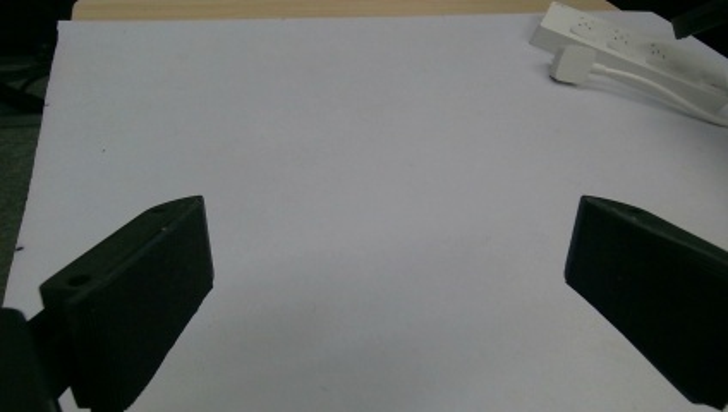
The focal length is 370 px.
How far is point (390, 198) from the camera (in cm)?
26.5
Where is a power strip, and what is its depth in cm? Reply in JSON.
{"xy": [636, 54], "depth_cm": 42.3}
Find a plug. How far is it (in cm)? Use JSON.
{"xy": [574, 59], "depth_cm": 38.8}
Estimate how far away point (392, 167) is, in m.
0.284
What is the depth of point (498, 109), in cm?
35.5
